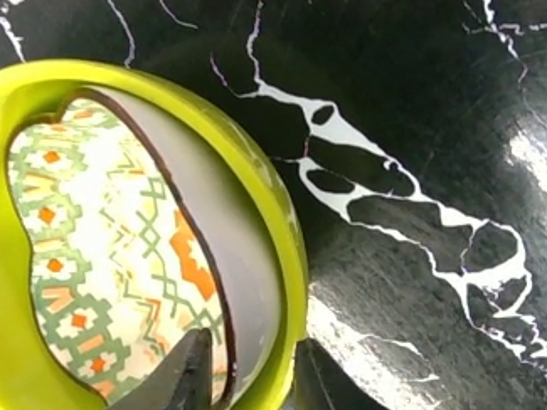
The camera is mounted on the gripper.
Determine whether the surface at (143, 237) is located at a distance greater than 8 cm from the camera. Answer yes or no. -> yes
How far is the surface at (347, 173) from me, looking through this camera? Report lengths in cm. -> 19.6
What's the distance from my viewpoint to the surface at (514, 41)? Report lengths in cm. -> 17.5
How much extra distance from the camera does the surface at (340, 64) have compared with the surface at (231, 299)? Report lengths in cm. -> 4.4
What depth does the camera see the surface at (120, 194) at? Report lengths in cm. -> 18.3
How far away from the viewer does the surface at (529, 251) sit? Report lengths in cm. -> 18.9
